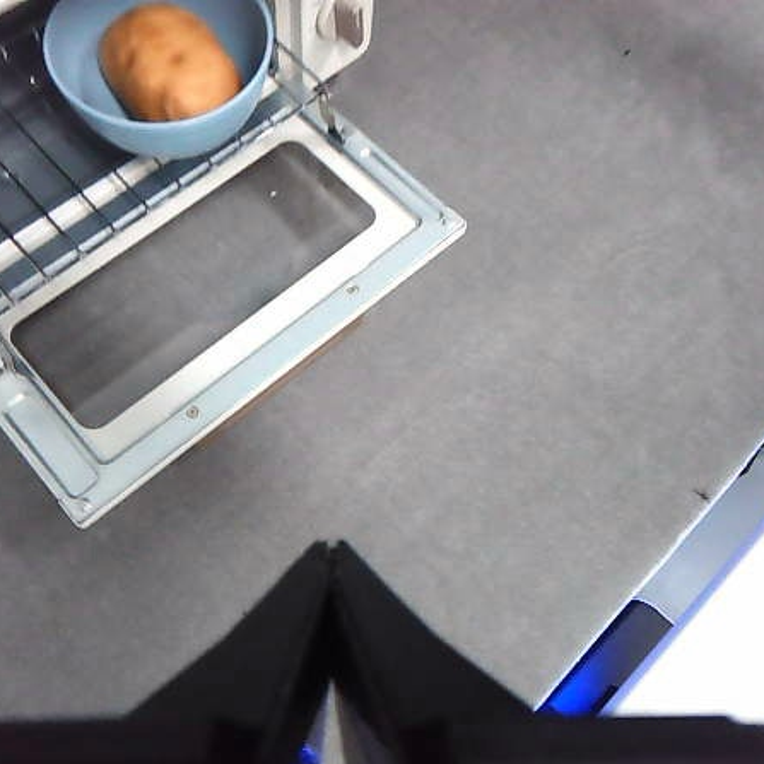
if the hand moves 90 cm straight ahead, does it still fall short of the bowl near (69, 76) Nope.
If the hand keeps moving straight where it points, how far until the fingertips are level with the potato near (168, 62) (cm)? Estimated 35 cm.
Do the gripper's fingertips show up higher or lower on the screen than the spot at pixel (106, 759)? The gripper's fingertips are higher in the photo.
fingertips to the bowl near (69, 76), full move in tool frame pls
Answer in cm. Move 15 cm left, 9 cm up and 38 cm forward.
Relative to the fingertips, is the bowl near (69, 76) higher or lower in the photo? In the photo, the bowl near (69, 76) appears higher than the fingertips.
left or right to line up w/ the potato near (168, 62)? Left for the potato near (168, 62).
